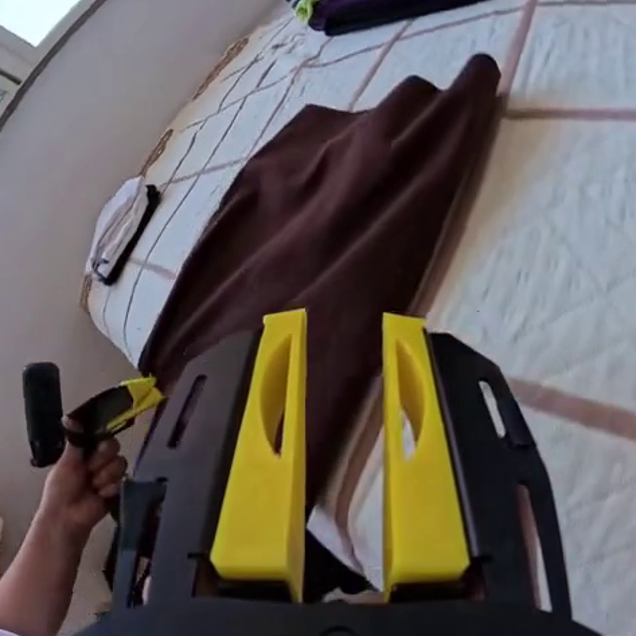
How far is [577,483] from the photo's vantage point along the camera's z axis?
123mm

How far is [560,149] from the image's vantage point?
0.188 m

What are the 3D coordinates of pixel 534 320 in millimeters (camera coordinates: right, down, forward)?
(103, -1, 162)

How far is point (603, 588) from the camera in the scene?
9.8 cm

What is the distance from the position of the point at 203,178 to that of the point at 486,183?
1.682 ft

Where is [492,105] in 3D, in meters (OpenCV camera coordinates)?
(0.124, -0.161, 0.239)

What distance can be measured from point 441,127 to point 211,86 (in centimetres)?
100.7

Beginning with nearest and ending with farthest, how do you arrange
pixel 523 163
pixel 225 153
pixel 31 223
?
pixel 523 163 → pixel 225 153 → pixel 31 223

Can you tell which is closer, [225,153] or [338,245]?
[338,245]

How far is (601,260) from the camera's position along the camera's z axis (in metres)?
0.149

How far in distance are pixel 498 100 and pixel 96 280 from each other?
0.960m

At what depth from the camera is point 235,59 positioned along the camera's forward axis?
983 millimetres

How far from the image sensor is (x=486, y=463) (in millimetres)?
70

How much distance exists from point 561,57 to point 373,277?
0.794ft

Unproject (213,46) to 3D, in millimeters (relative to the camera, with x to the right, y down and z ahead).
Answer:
(-386, -975, 1153)

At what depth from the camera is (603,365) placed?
133mm

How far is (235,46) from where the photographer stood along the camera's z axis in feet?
3.665

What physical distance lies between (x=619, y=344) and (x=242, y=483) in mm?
160

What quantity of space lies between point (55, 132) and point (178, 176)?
0.624 meters

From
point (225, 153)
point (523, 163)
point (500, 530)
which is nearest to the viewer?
point (500, 530)

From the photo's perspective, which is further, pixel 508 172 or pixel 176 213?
pixel 176 213

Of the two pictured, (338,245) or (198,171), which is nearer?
(338,245)

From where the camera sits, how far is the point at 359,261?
23.3 centimetres
